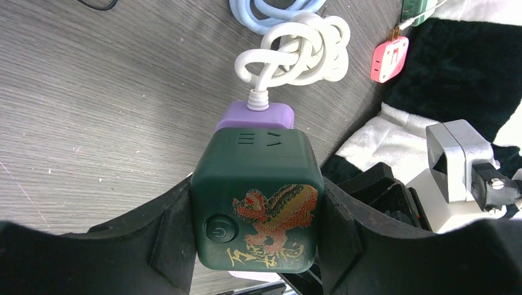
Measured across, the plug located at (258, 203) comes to 56mm.
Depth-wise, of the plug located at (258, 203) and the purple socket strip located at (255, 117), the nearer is the plug.
